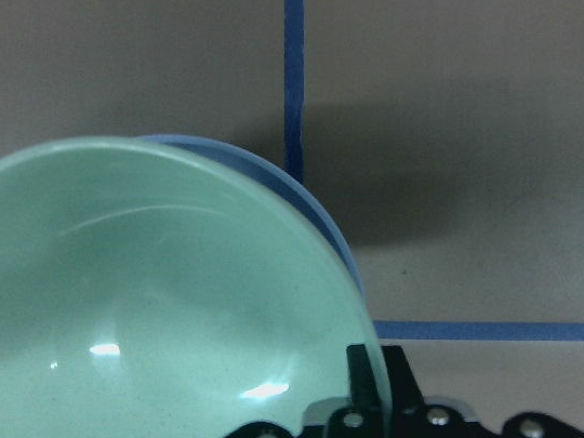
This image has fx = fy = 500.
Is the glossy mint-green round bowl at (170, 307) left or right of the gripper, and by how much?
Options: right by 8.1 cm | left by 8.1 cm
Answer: left by 8.1 cm
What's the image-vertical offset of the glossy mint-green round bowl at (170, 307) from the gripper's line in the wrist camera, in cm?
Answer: Up by 0.7 cm.
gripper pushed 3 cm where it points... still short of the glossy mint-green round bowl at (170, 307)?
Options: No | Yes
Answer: Yes
